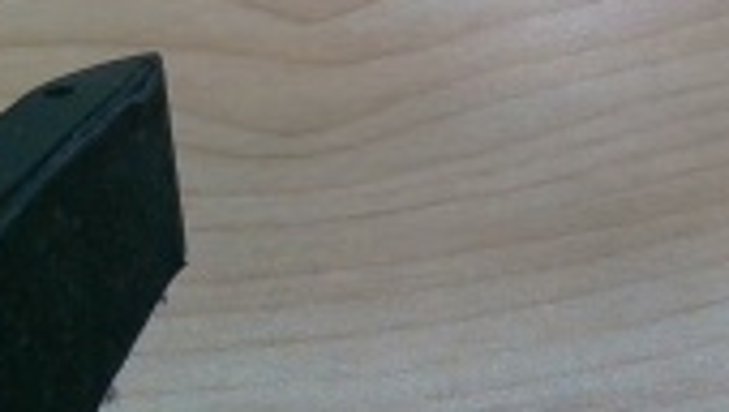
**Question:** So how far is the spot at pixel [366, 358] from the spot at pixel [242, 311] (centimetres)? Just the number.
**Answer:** 1.8

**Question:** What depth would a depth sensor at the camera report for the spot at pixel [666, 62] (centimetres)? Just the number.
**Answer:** 15.5

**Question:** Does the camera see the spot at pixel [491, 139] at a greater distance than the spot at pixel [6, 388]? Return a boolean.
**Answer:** True

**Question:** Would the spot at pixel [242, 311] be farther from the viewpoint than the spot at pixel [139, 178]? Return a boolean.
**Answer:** True

